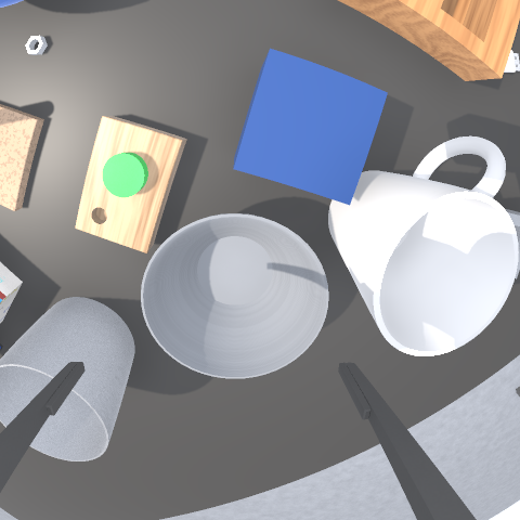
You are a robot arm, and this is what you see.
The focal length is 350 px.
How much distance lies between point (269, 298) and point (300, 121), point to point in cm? 13
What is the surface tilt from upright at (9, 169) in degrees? 90
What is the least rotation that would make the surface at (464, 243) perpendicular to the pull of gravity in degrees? 86
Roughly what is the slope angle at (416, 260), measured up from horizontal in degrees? 85
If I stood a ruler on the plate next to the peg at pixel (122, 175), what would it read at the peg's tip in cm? 1
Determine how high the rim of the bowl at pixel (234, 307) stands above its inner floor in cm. 5
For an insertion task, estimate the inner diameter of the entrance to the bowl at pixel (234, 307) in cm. 10
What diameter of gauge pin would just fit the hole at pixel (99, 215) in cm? 1
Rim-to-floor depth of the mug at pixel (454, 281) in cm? 10
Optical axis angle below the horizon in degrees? 67
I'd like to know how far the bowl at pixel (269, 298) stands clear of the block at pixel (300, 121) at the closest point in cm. 2
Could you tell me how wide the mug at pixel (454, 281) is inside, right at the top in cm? 7
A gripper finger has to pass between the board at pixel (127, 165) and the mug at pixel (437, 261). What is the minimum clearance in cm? 10
